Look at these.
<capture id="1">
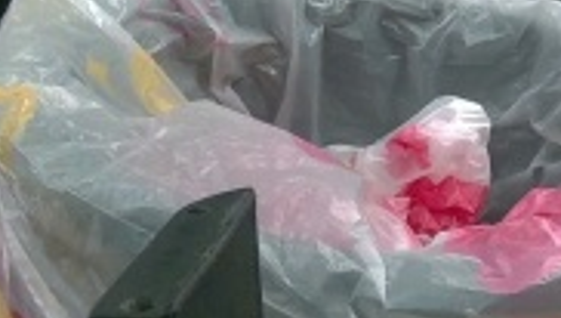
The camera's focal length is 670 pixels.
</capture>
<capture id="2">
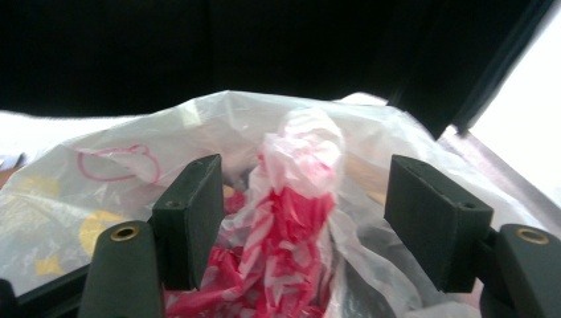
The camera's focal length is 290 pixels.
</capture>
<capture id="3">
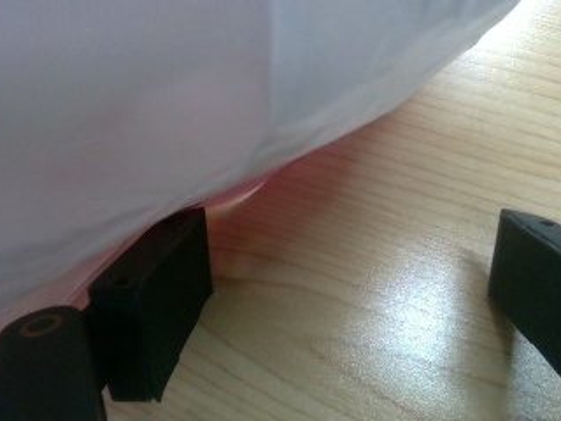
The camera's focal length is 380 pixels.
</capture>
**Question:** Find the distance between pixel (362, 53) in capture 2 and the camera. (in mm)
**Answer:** about 1399 mm

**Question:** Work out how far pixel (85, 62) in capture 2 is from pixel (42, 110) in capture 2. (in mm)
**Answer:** about 317 mm

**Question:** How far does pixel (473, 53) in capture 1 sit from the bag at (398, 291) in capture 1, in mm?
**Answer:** about 230 mm

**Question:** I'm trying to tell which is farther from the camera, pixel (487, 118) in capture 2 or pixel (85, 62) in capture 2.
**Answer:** pixel (487, 118) in capture 2

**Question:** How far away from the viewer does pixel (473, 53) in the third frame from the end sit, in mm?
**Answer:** about 333 mm

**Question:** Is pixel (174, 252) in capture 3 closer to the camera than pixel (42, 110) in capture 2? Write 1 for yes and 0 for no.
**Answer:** 1

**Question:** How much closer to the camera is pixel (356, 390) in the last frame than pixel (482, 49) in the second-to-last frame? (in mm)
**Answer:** 1081 mm

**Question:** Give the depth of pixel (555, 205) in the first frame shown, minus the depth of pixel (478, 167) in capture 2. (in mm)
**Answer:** -1522 mm

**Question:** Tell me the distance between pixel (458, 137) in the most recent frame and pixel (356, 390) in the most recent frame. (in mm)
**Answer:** about 86 mm

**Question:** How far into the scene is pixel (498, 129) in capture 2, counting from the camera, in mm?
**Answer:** about 1590 mm

